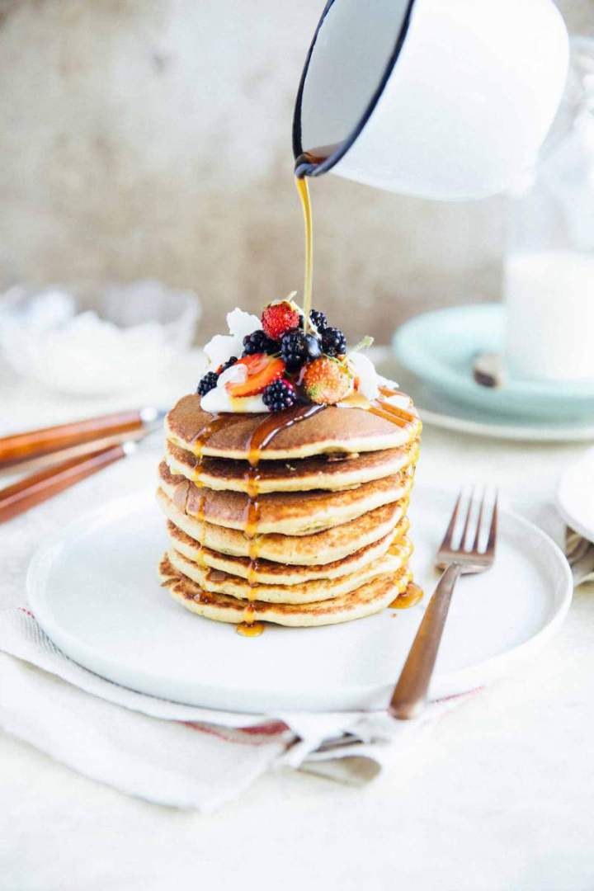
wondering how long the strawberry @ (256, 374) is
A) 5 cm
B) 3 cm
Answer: B
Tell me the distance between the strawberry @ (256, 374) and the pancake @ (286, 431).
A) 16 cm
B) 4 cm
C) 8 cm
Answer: B
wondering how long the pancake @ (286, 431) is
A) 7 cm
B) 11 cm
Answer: B
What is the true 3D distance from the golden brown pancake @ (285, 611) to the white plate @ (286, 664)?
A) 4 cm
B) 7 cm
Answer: A
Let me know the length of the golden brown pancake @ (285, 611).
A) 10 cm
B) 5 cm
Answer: A
